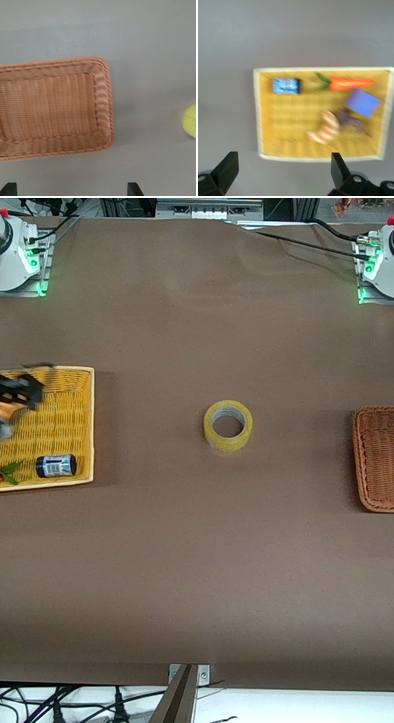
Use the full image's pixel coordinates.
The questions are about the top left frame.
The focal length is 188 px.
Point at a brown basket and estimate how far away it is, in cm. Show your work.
Location: (39, 65)
Endpoints: (37, 62), (46, 156)
Size in the image = √((46 - 37)² + (156 - 62)²) = 94 px
True size ≈ 24.0 cm
Depth = focal length × true size / size in the image = 188 × 24.0 / 94 = 48.0 cm
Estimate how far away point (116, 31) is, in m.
0.488
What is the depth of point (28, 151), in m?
0.504
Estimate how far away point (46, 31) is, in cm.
47.9
